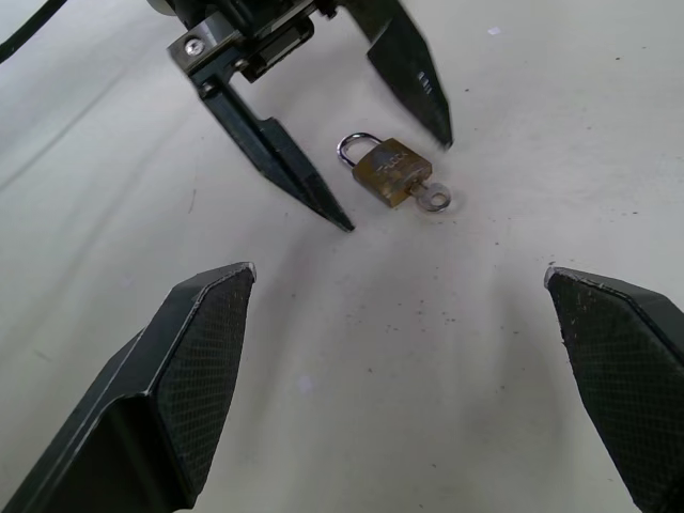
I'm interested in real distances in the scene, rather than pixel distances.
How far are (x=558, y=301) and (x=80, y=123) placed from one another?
0.26 meters

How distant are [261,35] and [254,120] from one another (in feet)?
0.09

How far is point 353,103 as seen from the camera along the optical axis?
18.1cm

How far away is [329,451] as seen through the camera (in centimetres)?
11.7

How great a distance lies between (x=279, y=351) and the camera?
5.35 inches

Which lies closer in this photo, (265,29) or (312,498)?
(312,498)

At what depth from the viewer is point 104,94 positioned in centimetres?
24.6

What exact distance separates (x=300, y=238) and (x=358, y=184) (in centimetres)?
3.1

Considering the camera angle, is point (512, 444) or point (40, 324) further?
point (40, 324)

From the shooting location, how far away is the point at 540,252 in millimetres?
133

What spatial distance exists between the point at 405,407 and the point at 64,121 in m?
0.25

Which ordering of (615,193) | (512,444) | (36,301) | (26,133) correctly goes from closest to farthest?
(512,444) < (615,193) < (36,301) < (26,133)

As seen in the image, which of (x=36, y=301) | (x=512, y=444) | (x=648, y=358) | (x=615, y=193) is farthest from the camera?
(x=36, y=301)

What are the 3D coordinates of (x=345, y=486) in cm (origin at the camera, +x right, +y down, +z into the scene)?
(0.3, 6.1, 11.0)

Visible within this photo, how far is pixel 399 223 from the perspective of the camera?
151 millimetres

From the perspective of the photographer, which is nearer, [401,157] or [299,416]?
[299,416]

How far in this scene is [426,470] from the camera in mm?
108

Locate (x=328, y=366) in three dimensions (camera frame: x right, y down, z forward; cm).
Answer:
(-0.2, 3.4, 13.0)

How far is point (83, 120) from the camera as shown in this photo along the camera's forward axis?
9.42 inches

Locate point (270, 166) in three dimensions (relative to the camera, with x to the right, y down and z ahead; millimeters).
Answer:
(-22, -31, 145)

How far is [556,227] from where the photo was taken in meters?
0.14

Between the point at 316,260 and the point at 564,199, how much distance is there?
8.7 centimetres

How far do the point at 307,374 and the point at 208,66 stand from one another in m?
0.10
